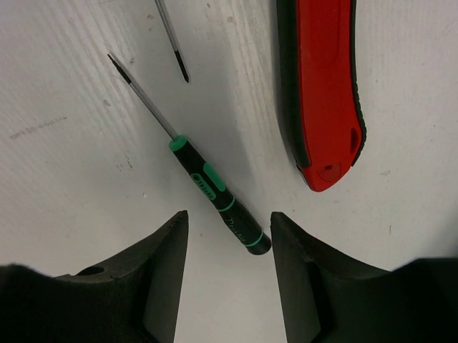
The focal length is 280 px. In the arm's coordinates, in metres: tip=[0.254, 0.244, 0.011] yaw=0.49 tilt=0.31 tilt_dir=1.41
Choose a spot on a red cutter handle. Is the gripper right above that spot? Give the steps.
Red cutter handle: pixel (325, 86)
Spot straight below the gripper: (222, 196)
Error right in the picture ≈ 0.046 m
Error up in the picture ≈ 0.064 m
Picture right, in the arm's axes = (cos(yaw), sin(yaw)) = (cos(0.49), sin(0.49)) = (0.882, 0.471)
Picture up, in the arm's axes = (-sin(yaw), cos(yaw)) = (-0.471, 0.882)
Move = error right × picture right + error up × picture up = 0.046 × (0.882, 0.471) + 0.064 × (-0.471, 0.882) = (0.010, 0.078) m
Goal = tip + move = (0.254, 0.244) + (0.010, 0.078) = (0.264, 0.322) m
Distance to move = √(0.010² + 0.078²) = 0.079 m
Lined up (within 0.02 m)? 0.079 ≥ 0.02, so no
